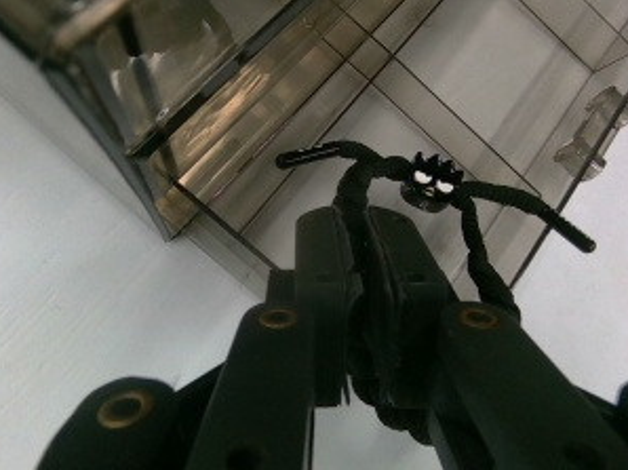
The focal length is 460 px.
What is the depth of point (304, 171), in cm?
14.6
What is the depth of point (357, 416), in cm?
13.6
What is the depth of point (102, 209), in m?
0.13
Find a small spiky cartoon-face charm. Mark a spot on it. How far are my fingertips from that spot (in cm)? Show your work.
Where the fingertips would meet: pixel (347, 243), depth: about 11.2 cm
Small spiky cartoon-face charm: pixel (435, 180), depth: about 10.5 cm
Ahead = object depth - fingertip depth = 10.5 - 11.2 = -0.7 cm
Right of the fingertips: about 2.0 cm
Down from the fingertips: about -1.5 cm
Distance = sqrt(ahead^2 + right^2 + down^2) = sqrt((-0.7)^2 + 2.0^2 + (-1.5)^2) = 2.6 cm
